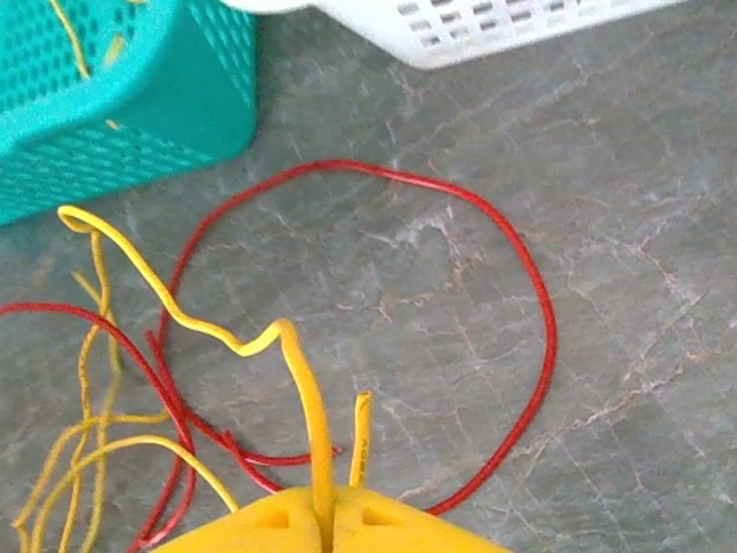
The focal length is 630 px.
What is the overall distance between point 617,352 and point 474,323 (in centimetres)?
4.8

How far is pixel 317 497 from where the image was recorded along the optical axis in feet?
0.27

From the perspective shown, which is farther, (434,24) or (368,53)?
(368,53)

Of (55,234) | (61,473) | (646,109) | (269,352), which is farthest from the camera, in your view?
(55,234)

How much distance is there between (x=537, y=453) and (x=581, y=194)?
0.09 m

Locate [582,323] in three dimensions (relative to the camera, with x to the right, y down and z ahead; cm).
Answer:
(7.2, 1.6, 21.5)

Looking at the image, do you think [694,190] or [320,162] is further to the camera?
[320,162]

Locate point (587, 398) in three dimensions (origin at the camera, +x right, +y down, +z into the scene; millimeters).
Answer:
(72, 40, 209)

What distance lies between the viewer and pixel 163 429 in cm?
26.5

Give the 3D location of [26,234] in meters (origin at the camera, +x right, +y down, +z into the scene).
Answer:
(-0.186, -0.023, 0.328)

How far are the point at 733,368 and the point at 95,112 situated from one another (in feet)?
0.68

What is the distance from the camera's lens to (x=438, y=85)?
0.26 m

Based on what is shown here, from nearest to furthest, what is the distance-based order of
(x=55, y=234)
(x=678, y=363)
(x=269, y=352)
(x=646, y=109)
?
(x=678, y=363) → (x=646, y=109) → (x=269, y=352) → (x=55, y=234)

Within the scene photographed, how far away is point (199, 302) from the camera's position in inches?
10.83

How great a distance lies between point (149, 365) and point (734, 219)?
23.3 centimetres

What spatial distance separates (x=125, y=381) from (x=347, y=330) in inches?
4.39

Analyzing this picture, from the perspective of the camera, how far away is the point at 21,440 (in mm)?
293

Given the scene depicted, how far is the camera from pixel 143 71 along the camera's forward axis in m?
0.17

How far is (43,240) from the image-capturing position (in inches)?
12.67

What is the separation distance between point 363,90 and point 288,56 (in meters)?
0.05

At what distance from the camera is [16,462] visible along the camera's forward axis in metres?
0.29

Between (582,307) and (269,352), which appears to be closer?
(582,307)

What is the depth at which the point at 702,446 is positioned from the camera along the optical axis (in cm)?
19.4
